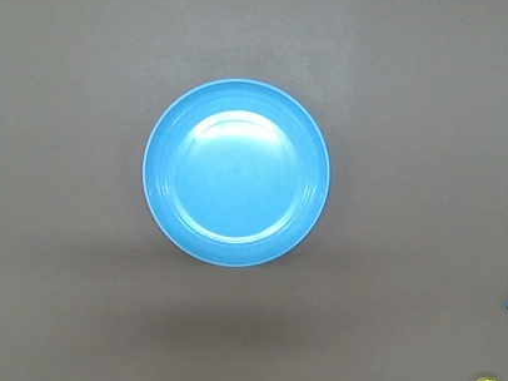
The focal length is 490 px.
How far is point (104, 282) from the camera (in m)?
0.558
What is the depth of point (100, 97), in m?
0.520
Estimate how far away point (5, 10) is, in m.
0.503
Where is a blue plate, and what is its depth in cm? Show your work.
Position in the image: (237, 174)
Edges: (142, 172), (329, 172)
Size in pixels = 329 - 142 = 187 px
True size ≈ 19.9 cm
Depth = focal length × true size / size in pixels = 490 × 19.9 / 187 = 52.1 cm
